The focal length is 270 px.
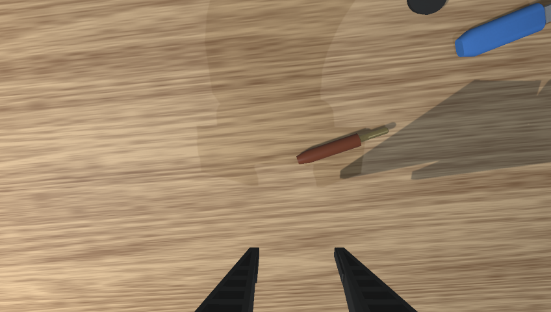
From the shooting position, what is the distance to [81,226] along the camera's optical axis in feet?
0.658

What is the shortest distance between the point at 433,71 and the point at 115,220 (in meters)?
0.233

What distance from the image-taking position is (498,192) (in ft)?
0.599

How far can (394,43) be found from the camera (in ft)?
0.506

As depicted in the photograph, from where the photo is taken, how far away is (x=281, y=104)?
16.7cm

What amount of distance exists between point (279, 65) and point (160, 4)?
73mm

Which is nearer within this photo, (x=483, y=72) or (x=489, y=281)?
(x=483, y=72)

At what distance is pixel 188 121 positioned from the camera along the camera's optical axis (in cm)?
17.2

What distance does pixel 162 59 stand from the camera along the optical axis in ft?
0.526

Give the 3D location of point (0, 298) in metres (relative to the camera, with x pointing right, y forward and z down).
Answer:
(-0.228, 0.226, 0.118)

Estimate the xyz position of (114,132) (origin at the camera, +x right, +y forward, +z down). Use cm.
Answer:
(-10.4, 17.6, -1.5)

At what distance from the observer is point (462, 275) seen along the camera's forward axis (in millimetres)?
206

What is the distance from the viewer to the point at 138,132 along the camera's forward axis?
17.5 centimetres

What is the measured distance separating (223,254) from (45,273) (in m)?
0.146

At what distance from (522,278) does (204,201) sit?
0.245m

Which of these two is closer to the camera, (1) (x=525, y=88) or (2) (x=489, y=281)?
(1) (x=525, y=88)

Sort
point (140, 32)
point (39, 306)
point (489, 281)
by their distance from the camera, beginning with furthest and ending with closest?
point (39, 306) → point (489, 281) → point (140, 32)
